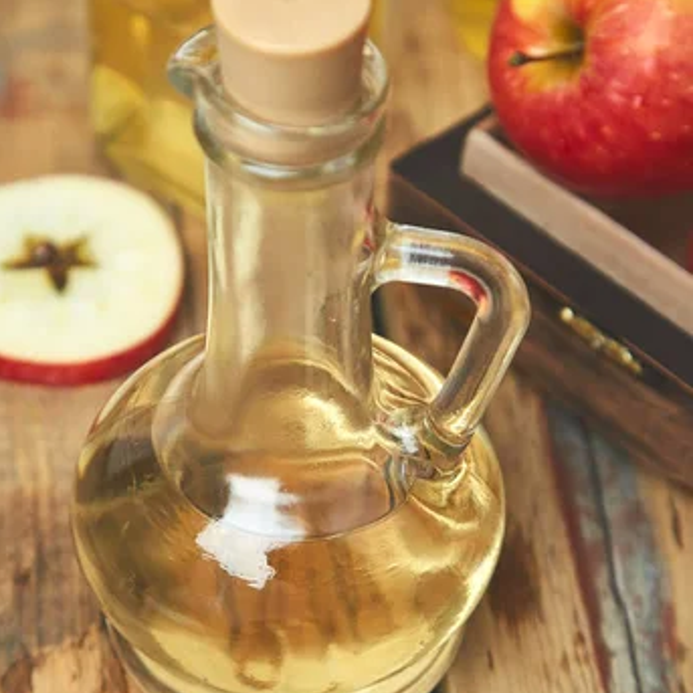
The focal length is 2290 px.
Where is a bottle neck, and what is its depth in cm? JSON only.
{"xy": [287, 300], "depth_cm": 43.5}
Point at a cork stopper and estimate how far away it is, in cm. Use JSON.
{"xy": [291, 33], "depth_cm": 39.3}
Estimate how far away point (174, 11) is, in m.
0.580
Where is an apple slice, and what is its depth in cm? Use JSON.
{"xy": [49, 279], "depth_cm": 58.6}
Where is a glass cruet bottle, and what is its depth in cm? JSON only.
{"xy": [291, 401], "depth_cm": 45.5}
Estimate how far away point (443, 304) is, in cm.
57.0
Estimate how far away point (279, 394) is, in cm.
45.4
